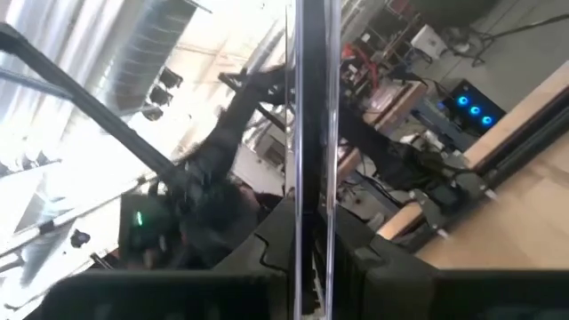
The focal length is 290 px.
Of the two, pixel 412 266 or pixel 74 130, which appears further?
pixel 74 130

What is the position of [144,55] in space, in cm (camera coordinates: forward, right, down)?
(249.4, -120.5, -89.8)

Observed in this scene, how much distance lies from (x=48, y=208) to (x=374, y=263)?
3.219 m

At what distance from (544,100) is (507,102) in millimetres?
2532

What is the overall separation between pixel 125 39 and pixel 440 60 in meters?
3.754

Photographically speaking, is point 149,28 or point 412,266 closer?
point 412,266

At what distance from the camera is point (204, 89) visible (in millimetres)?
3758

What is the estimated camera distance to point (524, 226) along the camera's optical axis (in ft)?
1.317

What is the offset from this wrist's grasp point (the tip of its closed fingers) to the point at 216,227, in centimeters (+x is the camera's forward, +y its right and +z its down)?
(17.2, -7.5, 4.9)

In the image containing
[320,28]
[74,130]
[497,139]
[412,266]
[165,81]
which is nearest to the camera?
[412,266]

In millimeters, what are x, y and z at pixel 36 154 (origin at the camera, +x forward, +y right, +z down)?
(1997, -1725, -29)

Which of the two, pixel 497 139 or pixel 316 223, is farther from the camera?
pixel 497 139

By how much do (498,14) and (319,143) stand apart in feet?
15.804

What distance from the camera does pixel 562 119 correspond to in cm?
46.7

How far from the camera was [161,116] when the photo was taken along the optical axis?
352.3cm

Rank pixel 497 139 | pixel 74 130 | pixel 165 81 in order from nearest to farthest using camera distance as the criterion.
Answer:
pixel 497 139 → pixel 74 130 → pixel 165 81

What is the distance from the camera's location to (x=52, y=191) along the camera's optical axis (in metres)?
2.416

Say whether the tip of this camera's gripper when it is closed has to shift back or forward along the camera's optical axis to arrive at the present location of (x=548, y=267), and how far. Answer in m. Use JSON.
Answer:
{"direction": "forward", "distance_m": 0.227}

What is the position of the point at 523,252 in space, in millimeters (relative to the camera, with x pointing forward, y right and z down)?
(376, 318, 125)

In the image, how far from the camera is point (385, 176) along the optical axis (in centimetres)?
54.1

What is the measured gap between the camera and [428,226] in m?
0.560

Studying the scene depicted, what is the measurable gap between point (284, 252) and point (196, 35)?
11.631ft

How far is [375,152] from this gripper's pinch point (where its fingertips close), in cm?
45.5

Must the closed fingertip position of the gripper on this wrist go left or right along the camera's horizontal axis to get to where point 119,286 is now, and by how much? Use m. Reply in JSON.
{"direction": "left", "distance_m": 0.031}

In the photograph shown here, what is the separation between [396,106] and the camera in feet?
5.744

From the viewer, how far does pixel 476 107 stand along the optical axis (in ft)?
7.522

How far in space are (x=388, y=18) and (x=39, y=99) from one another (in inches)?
158.13
